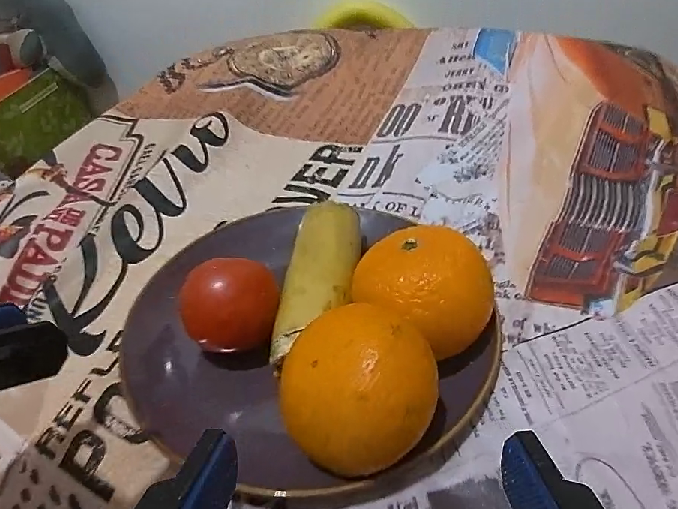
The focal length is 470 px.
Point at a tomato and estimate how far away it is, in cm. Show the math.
Pixel: (228, 296)
Endpoints: (229, 257), (229, 351)
Apparent size = 351 − 257 = 94 px
Physical size ≈ 4.4 cm
Distance from the camera = focal length × physical size / apparent size = 470 × 4.4 / 94 = 22.0 cm
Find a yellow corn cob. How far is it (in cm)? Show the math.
Pixel: (328, 245)
Endpoints: (284, 279), (349, 295)
Apparent size = √((349 − 284)² + (295 − 279)²) = 67 px
Physical size ≈ 3.4 cm
Distance from the camera = focal length × physical size / apparent size = 470 × 3.4 / 67 = 23.9 cm
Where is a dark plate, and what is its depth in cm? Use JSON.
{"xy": [182, 391], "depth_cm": 21.3}
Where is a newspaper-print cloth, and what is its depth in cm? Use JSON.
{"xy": [661, 353], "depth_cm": 20.3}
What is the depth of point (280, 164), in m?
0.376
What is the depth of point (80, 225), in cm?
34.6
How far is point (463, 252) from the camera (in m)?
0.199
